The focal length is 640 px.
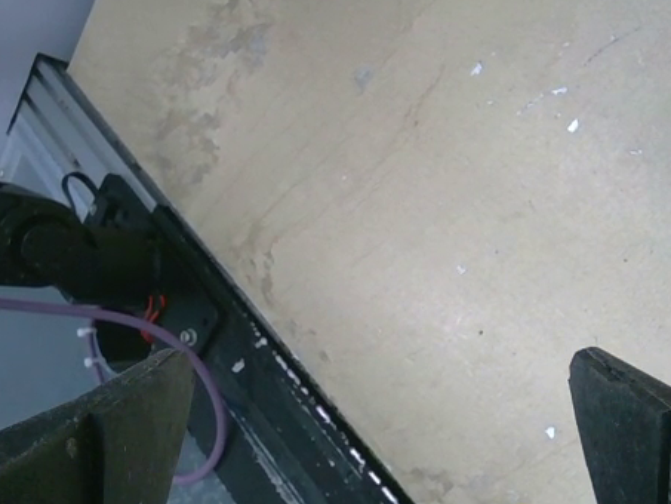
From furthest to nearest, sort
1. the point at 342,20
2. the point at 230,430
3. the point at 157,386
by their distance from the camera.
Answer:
the point at 230,430
the point at 342,20
the point at 157,386

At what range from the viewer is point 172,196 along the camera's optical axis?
0.554m

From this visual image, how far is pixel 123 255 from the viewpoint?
0.509 metres

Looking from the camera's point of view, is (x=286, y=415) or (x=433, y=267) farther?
(x=286, y=415)

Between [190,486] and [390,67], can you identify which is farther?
[190,486]

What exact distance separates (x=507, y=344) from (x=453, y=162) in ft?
0.370

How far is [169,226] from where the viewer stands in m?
0.545

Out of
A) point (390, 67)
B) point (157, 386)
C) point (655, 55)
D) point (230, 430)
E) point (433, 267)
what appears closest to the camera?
point (157, 386)

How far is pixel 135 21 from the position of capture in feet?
1.982

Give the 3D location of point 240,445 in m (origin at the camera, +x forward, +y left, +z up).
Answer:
(0.469, 0.069, -0.142)

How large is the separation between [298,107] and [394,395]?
21.4 cm

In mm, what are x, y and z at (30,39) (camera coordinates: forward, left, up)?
(683, 307, 214)

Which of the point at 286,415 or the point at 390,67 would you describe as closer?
the point at 390,67

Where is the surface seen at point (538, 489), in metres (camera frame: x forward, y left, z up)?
(0.334, -0.111, -0.130)

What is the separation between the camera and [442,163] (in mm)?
388

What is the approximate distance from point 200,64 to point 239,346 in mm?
233

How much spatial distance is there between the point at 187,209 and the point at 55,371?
0.783ft

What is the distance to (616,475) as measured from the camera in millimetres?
115

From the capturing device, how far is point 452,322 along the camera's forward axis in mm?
375

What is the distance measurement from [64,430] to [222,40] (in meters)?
0.473

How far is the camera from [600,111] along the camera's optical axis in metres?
0.329

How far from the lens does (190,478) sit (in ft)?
1.625

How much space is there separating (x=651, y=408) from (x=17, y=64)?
0.734 meters
